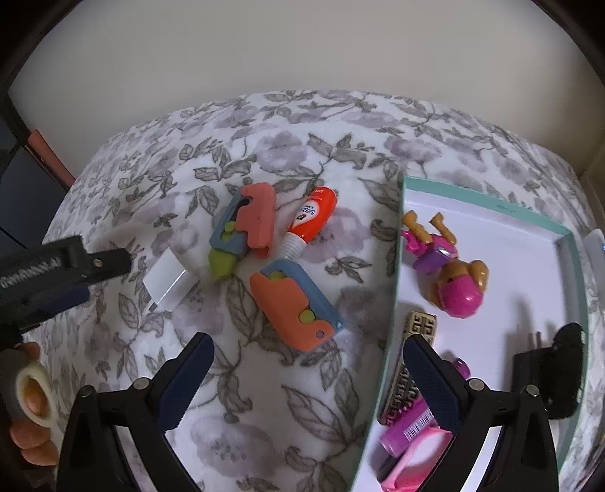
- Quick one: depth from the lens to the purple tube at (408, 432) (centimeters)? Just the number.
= 10.2
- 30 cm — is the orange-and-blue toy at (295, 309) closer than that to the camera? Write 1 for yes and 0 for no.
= 1
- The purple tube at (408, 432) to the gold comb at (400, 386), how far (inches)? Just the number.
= 1.2
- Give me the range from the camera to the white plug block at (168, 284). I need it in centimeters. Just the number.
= 17.2
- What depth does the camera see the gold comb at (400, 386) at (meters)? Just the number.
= 0.126
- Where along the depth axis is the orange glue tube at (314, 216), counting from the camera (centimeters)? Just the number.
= 18.4
